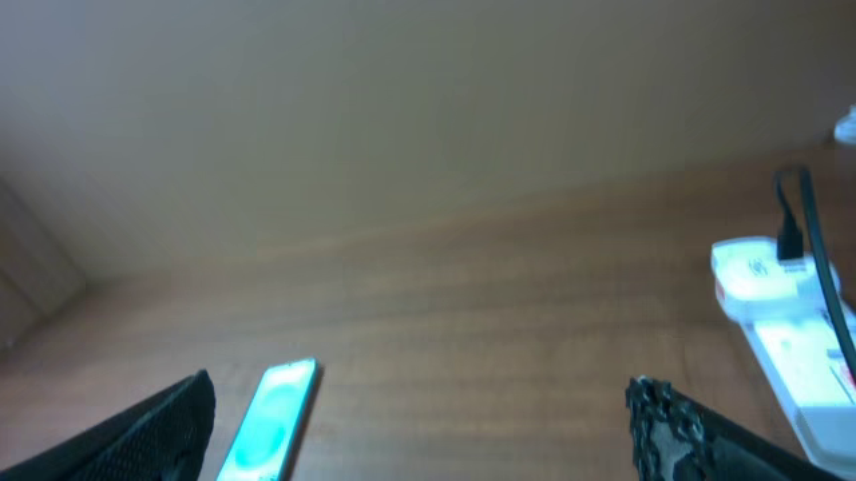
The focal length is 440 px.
Measured left/right from the fingertips, the phone at (262, 452) sits 14.6 cm left.
For the arm to point straight at the phone at (262, 452), its up/down shift in the gripper's own frame is 26.5 cm down.
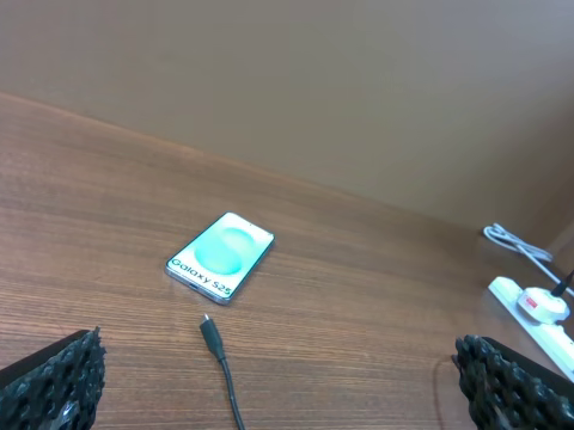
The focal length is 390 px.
Measured left/right from the fingertips, the phone at (213, 264) sits 7.6 cm left.
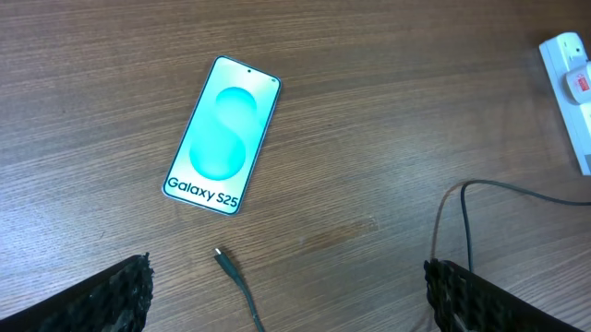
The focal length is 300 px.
Measured left/right from the fingertips, the phone at (210, 171) sits 7.8 cm left.
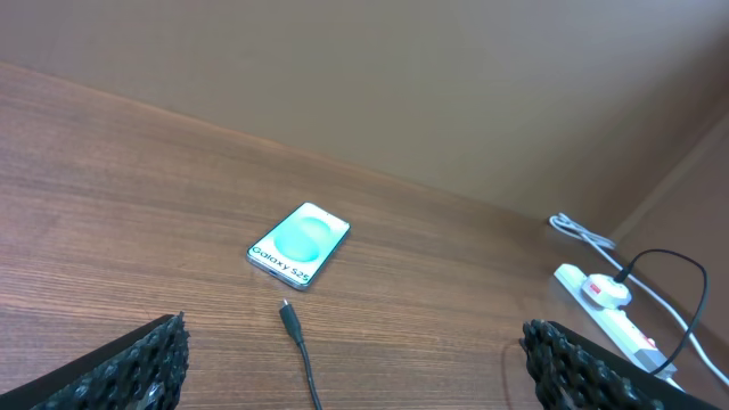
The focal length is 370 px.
Measured left/right from the fingertips, the phone at (292, 252) sits 7.6 cm left.
